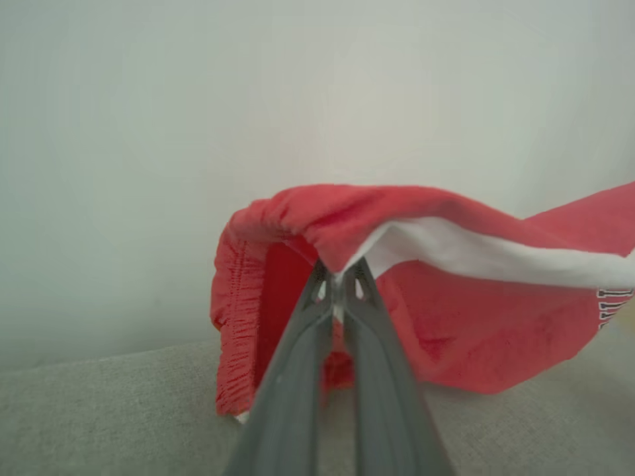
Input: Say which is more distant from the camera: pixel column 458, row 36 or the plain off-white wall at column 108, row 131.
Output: pixel column 458, row 36
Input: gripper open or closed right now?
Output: closed, pinching something
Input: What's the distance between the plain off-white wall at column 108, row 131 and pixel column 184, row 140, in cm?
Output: approximately 5.2 cm
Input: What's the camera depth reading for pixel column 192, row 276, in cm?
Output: approximately 32.2 cm
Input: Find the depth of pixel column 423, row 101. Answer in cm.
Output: approximately 35.8 cm
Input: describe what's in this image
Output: A gripper holds up a piece of red and white fabric over a grey surface, with a pale plain wall behind it.
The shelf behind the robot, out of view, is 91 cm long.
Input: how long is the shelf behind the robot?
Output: 91 cm
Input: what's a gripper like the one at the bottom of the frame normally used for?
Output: It's used to grasp and hold objects so they can be moved.
